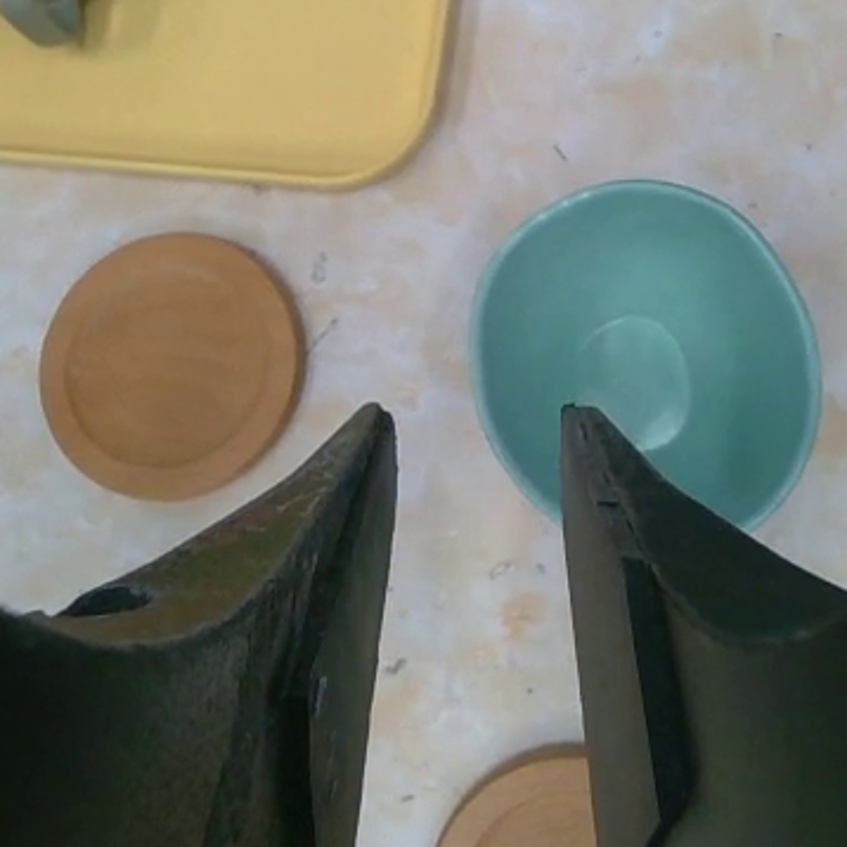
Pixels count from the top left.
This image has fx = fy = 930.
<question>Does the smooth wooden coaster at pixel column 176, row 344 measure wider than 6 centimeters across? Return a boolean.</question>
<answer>True</answer>
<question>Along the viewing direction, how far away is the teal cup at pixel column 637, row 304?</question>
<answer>28.4 centimeters.</answer>
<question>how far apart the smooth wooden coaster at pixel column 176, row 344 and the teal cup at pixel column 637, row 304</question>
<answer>15.3 centimeters.</answer>
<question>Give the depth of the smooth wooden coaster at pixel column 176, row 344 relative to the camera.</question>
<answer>30.9 centimeters.</answer>
